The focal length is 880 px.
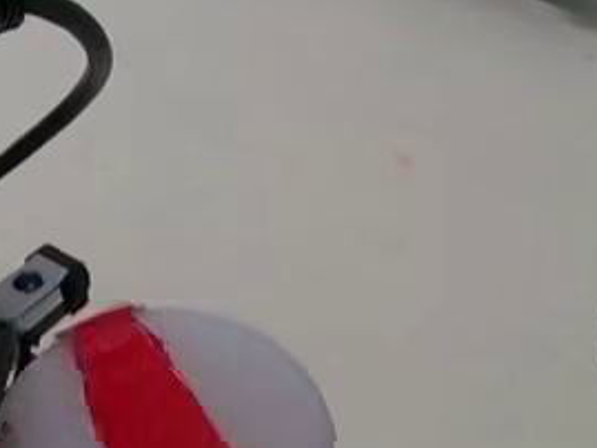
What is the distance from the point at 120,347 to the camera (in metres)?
0.109

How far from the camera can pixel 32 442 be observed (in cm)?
9.9

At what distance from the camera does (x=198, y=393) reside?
0.342 ft

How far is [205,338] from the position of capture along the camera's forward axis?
11.2 cm

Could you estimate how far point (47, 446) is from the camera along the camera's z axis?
9.8 cm
